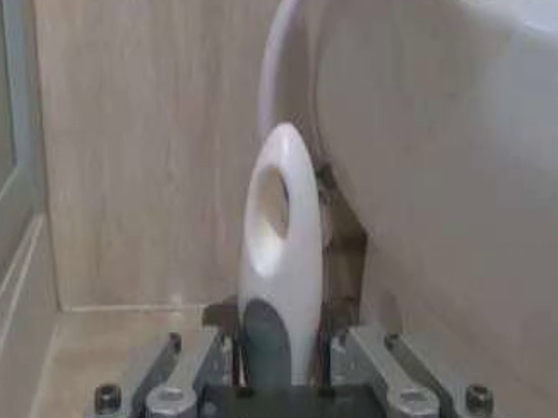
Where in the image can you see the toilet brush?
[276, 244]

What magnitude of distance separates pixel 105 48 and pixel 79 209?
0.505 feet

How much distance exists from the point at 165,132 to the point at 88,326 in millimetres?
203

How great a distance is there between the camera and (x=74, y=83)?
63.9cm

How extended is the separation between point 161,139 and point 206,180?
0.240 feet

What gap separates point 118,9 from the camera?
24.79 inches

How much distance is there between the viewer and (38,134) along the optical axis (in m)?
0.638

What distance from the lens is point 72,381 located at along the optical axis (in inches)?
24.08

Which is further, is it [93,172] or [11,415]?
[93,172]

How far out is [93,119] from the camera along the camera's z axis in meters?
0.657

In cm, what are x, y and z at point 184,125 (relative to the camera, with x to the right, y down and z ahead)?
(-12.6, -8.0, 70.0)

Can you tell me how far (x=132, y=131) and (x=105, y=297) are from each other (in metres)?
0.168

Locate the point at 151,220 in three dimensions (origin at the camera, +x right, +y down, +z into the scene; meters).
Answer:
(-0.171, 0.010, 0.722)

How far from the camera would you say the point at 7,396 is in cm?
54.7

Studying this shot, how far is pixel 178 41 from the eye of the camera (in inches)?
26.06

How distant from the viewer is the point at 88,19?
624 millimetres

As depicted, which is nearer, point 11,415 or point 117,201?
point 11,415
